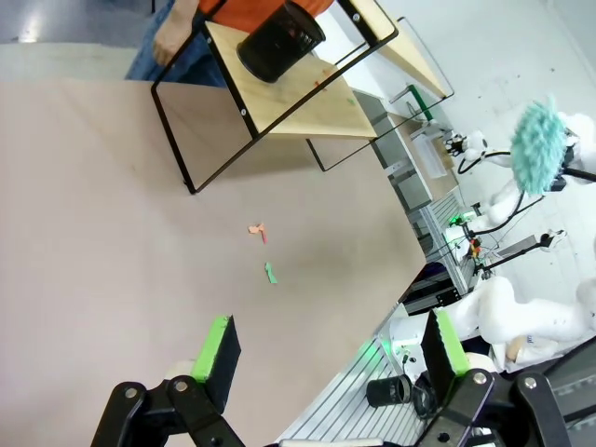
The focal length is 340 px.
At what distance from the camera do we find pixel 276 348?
49.0cm

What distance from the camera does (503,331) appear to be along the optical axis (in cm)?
73.7

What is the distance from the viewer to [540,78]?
9.591 ft

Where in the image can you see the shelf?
[298,103]

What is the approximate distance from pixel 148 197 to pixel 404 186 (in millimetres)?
1820

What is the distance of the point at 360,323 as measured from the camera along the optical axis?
0.68m

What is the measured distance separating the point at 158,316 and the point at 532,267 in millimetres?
4223

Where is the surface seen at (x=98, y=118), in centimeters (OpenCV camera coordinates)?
(-28.4, -15.6, 40.3)

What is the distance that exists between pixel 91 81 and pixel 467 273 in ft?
7.62

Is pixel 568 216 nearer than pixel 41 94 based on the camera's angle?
No

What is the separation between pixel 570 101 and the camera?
9.089ft

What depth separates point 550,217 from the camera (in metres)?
3.10

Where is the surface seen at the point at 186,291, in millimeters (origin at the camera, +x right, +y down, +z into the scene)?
(-145, 83, 419)

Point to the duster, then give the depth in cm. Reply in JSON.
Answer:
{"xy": [536, 144], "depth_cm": 36.0}

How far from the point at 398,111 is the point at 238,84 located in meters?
2.00

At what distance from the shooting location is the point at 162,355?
0.36 metres

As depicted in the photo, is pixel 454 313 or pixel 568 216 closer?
pixel 454 313

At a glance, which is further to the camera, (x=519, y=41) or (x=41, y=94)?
(x=519, y=41)

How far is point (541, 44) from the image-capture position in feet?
9.19
